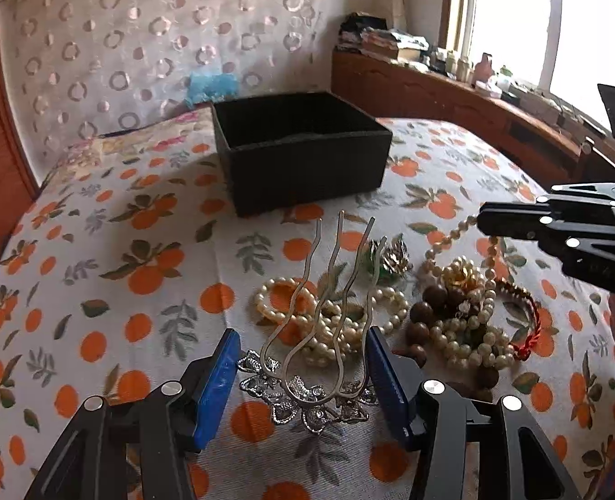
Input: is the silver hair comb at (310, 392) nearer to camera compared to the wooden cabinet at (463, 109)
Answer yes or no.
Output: yes
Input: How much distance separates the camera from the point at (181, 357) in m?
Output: 0.129
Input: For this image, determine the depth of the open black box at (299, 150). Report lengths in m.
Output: 0.182
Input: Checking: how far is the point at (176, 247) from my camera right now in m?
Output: 0.183
